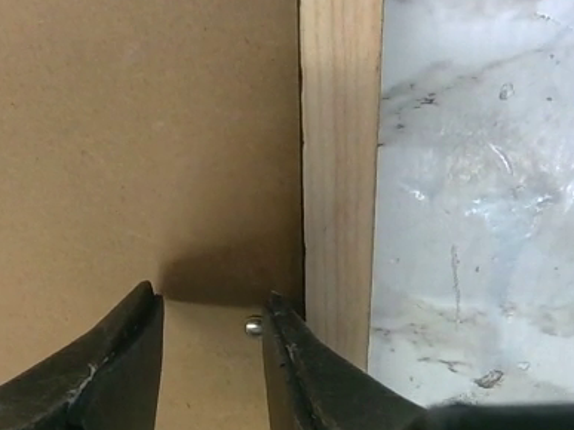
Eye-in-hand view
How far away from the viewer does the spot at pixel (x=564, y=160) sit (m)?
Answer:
About 0.137 m.
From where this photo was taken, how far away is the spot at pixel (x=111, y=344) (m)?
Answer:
About 0.100 m from the camera.
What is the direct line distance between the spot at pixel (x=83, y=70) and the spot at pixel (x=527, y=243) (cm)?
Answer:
Roughly 11.4 cm in a straight line.
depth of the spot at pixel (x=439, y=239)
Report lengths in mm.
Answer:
I'd estimate 150 mm.
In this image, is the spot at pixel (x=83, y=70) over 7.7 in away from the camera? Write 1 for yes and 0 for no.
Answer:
0
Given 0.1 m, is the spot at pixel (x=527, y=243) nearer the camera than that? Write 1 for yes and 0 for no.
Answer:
0
